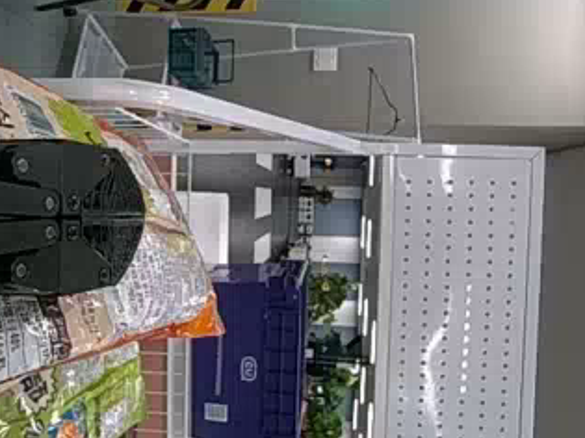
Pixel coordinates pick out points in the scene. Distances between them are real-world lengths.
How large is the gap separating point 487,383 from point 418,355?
0.295 feet

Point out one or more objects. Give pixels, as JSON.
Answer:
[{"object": "creased orange snack bag", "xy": [155, 283]}]

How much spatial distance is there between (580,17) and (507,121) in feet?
1.996

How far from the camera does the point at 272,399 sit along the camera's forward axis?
45.97 inches

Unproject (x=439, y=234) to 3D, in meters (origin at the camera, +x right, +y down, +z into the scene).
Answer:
(0.178, 0.019, 0.497)

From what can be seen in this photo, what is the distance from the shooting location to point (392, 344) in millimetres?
504

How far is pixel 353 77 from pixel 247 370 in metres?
1.560

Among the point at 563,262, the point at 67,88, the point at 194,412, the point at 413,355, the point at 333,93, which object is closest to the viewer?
the point at 67,88

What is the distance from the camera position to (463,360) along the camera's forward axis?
501 mm

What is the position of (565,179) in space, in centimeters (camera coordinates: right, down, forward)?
(170.9, -25.1, 256.1)

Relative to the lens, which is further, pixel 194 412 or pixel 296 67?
pixel 296 67

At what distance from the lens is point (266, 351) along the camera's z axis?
3.818 feet

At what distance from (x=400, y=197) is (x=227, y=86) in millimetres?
1854

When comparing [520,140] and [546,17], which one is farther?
[520,140]

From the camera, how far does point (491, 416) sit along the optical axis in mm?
502

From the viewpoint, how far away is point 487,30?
2.051 meters

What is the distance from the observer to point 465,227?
0.494 meters

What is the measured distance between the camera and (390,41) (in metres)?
2.051
